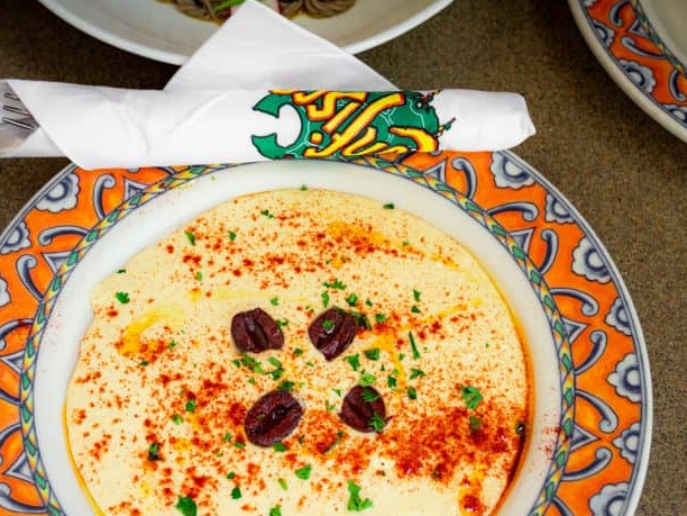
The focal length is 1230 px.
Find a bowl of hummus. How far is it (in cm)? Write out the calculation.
Location: (298, 396)
Edges: (26, 406), (565, 396)
Span in pixels = sqrt((565 - 26)^2 + (406 - 396)^2) = 539 px
Real span ≈ 20.7 cm
Depth = focal length * real span / span in pixels = 1230 * 20.7 / 539 = 47.2 cm
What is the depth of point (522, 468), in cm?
46.0
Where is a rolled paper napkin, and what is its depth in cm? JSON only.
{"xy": [247, 121], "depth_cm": 49.2}
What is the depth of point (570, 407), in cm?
45.7
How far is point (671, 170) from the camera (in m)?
0.537
